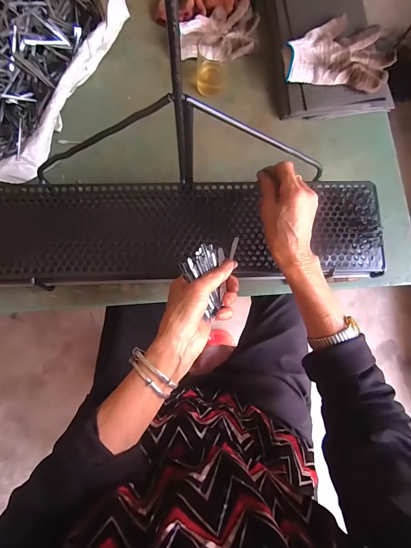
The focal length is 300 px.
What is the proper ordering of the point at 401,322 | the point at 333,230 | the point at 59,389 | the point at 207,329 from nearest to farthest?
the point at 207,329, the point at 333,230, the point at 59,389, the point at 401,322

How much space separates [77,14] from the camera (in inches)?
21.60

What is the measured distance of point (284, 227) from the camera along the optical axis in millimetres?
365

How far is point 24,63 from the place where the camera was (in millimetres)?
503

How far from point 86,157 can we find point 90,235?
17.3 cm

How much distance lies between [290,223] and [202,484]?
28.9cm

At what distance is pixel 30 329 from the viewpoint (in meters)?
1.037

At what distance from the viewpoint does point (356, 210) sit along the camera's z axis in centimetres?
44.9

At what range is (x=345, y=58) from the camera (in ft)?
1.726

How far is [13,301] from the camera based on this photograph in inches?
19.22

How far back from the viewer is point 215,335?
40.77 inches

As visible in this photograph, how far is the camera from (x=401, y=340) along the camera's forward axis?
3.767ft

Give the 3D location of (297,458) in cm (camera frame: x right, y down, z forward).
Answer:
(12.8, 25.7, 41.4)

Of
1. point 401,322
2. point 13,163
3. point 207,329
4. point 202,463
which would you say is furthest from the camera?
point 401,322

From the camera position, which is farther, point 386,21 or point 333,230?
point 386,21

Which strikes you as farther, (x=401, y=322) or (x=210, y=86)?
(x=401, y=322)

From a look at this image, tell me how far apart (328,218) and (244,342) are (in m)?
0.280

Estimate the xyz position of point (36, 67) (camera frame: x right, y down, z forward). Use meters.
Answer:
(-0.292, -0.357, 0.511)

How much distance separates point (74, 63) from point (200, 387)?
58.7 cm

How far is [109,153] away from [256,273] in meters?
0.336

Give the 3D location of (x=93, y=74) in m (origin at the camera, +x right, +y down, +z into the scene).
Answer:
(-0.214, -0.379, 0.563)

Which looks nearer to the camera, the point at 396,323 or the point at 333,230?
the point at 333,230

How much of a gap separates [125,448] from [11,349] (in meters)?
0.936
